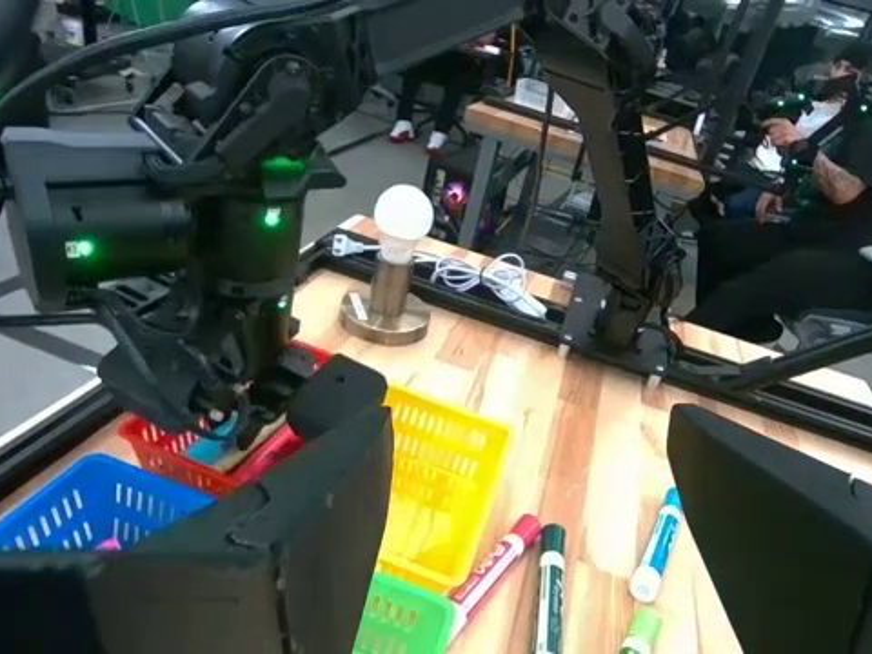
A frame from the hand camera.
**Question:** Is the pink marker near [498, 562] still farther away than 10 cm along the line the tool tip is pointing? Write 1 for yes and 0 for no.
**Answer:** 1

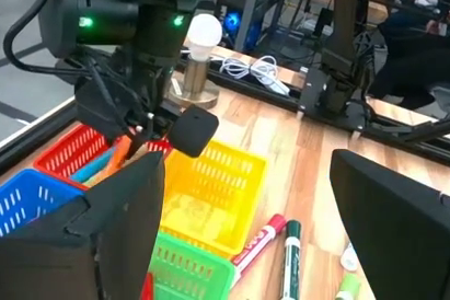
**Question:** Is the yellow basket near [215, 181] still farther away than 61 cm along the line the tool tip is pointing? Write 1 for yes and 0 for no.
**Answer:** 0

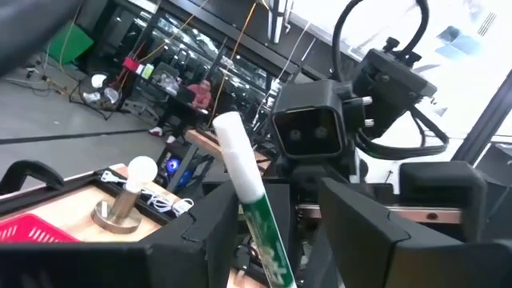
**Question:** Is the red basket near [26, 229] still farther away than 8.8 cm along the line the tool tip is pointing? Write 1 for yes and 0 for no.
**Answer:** 1

